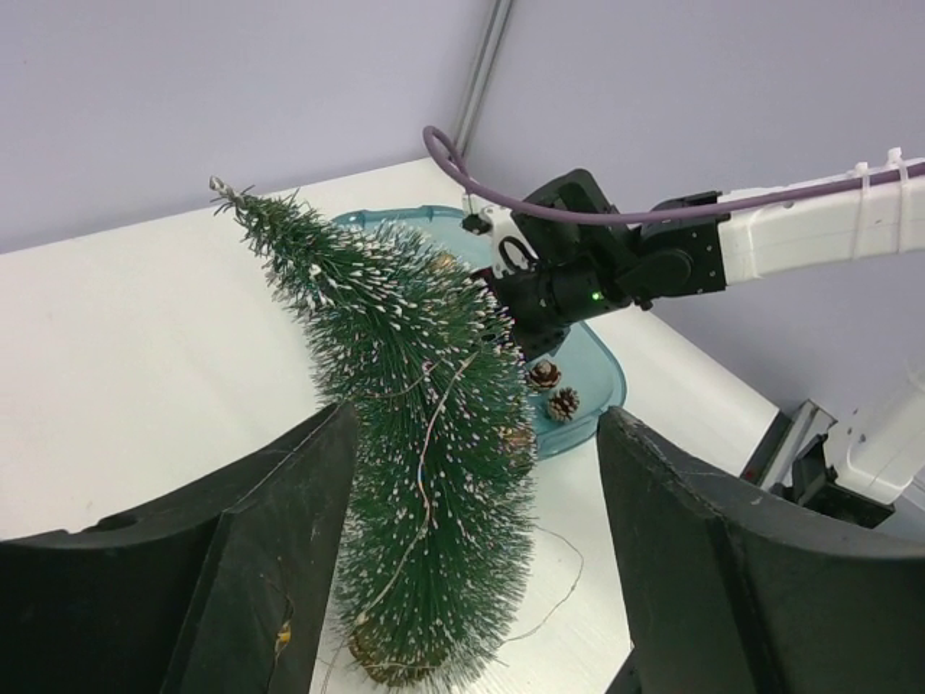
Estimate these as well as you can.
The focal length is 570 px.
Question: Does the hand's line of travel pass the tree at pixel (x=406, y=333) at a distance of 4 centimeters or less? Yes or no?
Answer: Yes.

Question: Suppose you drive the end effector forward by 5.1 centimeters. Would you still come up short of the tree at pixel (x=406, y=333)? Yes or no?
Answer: No.

